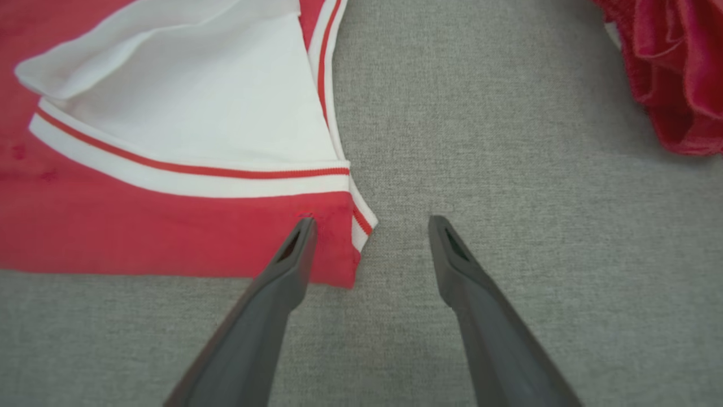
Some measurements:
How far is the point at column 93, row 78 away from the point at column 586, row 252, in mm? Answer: Around 253 mm.
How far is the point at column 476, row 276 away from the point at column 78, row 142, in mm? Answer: Around 185 mm.
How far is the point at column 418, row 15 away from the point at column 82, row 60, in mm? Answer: Around 186 mm.
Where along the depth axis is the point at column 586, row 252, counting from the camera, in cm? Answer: I'd say 12.3 cm.
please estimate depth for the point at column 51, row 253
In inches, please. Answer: Maybe 4.8 in.
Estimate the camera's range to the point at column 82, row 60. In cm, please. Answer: It's about 13.8 cm away.
